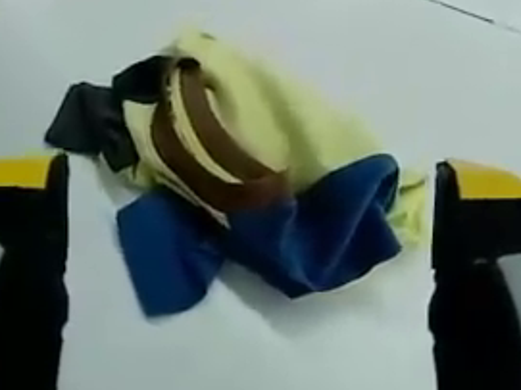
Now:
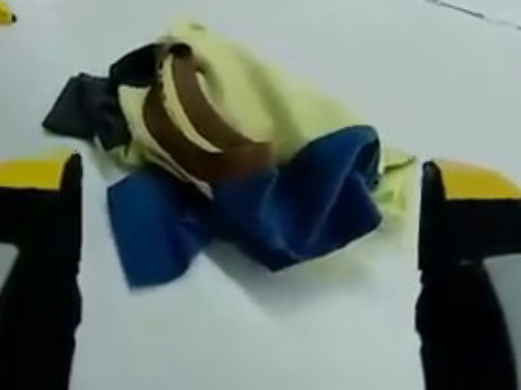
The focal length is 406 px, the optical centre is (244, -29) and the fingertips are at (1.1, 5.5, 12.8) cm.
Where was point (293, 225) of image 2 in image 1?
[312, 256]
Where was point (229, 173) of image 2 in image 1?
[247, 204]
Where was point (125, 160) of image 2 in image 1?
[134, 181]
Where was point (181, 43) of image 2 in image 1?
[189, 57]
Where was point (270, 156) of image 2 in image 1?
[287, 184]
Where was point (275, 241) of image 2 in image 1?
[295, 272]
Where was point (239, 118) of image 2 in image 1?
[253, 141]
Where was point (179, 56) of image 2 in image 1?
[187, 71]
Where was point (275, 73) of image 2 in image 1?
[290, 91]
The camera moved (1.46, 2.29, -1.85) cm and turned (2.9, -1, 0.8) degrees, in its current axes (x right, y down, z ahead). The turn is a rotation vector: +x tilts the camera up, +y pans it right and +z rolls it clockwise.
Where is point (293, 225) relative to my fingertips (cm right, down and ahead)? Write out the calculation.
Match in image 1: (312, 256)
Lens distortion: too large to triangulate
Estimated depth ≈ 18.3 cm
Right of the camera ≈ 2.6 cm
Down from the camera ≈ 13.4 cm
Offset = (right, down, depth) − fingertips = (2.6, 13.4, 18.3) − (1.1, 5.5, 12.8) = (1.5, 7.9, 5.5) cm
Between the fingers? no
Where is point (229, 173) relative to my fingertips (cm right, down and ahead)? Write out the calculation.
Match in image 1: (247, 204)
Lens distortion: too large to triangulate
Estimated depth ≈ 20.7 cm
Right of the camera ≈ -0.8 cm
Down from the camera ≈ 11.3 cm
Offset = (right, down, depth) − fingertips = (-0.8, 11.3, 20.7) − (1.1, 5.5, 12.8) = (-1.9, 5.8, 7.9) cm
Between the fingers? no
